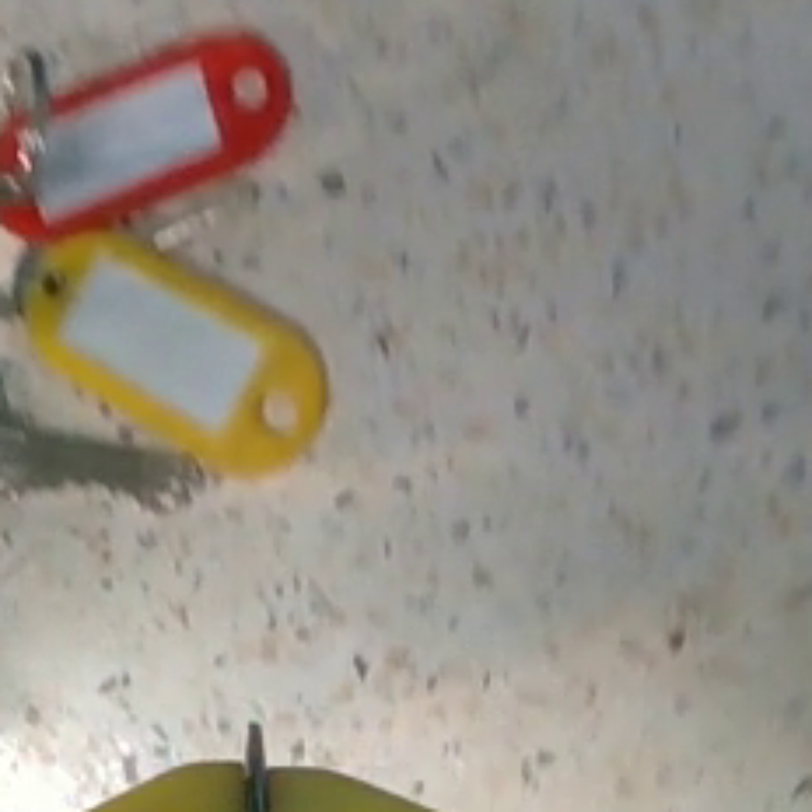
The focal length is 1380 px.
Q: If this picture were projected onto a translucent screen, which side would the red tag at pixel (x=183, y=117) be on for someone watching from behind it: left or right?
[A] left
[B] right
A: B
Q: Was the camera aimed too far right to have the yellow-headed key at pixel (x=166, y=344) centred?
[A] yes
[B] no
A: A
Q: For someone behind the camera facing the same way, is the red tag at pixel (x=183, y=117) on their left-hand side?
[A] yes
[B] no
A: A
